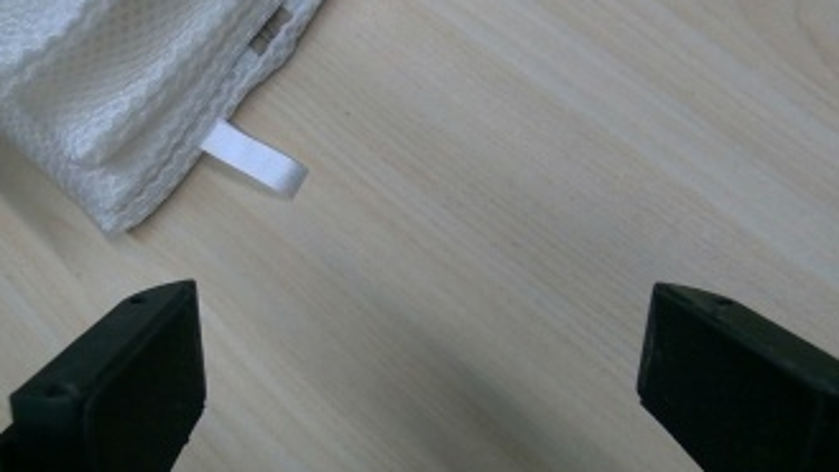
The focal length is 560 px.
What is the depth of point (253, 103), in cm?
17.5
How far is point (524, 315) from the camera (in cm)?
15.4
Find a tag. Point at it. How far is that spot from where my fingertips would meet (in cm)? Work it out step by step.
Where the fingertips would meet: at (417, 307), depth ≈ 11.2 cm
Tag: at (256, 162), depth ≈ 17.0 cm
Ahead = object depth - fingertip depth = 17.0 - 11.2 = 5.8 cm
Right of the fingertips ≈ -4.5 cm
Down from the fingertips ≈ -4.1 cm
Straight-line distance = sqrt(ahead^2 + right^2 + down^2) = sqrt(5.8^2 + (-4.5)^2 + (-4.1)^2) = 8.4 cm
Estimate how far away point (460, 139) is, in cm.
16.4
